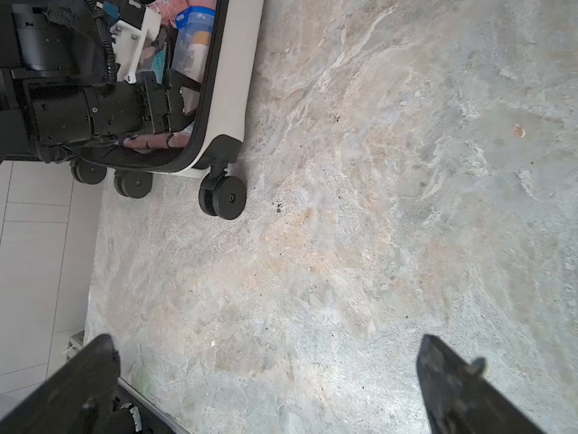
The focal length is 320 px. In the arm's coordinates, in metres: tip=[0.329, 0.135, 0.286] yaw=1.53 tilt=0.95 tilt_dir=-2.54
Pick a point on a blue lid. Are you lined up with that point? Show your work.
Blue lid: at (200, 16)
Spot straight below the gripper: (441, 285)
Offset right in the image ≈ -0.219 m
Offset up in the image ≈ 0.309 m
Image right, in the arm's axes = (cos(yaw), sin(yaw)) = (cos(1.53), sin(1.53)) = (0.041, 0.999)
Image up, in the arm's axes = (-sin(yaw), cos(yaw)) = (-0.999, 0.041)
Move = offset right × image right + offset up × image up = -0.219 × (0.041, 0.999) + 0.309 × (-0.999, 0.041) = (-0.318, -0.206) m
Goal = tip + move = (0.329, 0.135) + (-0.318, -0.206) = (0.011, -0.071) m
Distance to move = √((-0.318)² + (-0.206)²) = 0.379 m
Lined up (within 0.02 m)? 0.379 ≥ 0.02, so no
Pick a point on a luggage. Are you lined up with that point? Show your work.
Luggage: at (247, 13)
Spot straight below the gripper: (441, 285)
Offset right in the image ≈ -0.179 m
Offset up in the image ≈ 0.324 m
Image right, in the arm's axes = (cos(yaw), sin(yaw)) = (cos(1.53), sin(1.53)) = (0.041, 0.999)
Image up, in the arm's axes = (-sin(yaw), cos(yaw)) = (-0.999, 0.041)
Move = offset right × image right + offset up × image up = -0.179 × (0.041, 0.999) + 0.324 × (-0.999, 0.041) = (-0.331, -0.166) m
Goal = tip + move = (0.329, 0.135) + (-0.331, -0.166) = (-0.002, -0.031) m
Distance to move = √((-0.331)² + (-0.166)²) = 0.370 m
Lined up (within 0.02 m)? 0.370 ≥ 0.02, so no
